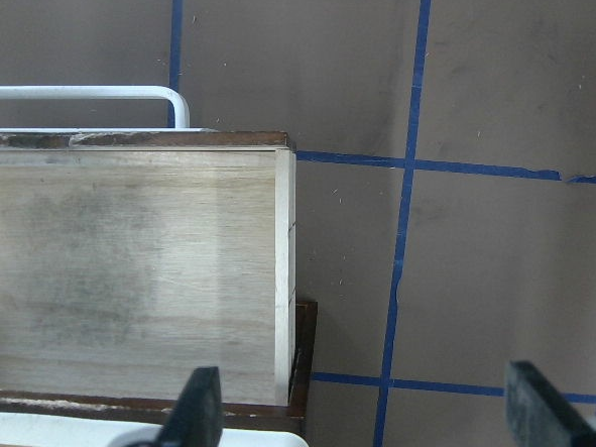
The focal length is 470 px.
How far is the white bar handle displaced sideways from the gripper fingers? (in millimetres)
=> Left: 234 mm
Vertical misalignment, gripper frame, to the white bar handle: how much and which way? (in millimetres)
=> Up: 120 mm
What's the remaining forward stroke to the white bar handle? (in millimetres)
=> 174 mm
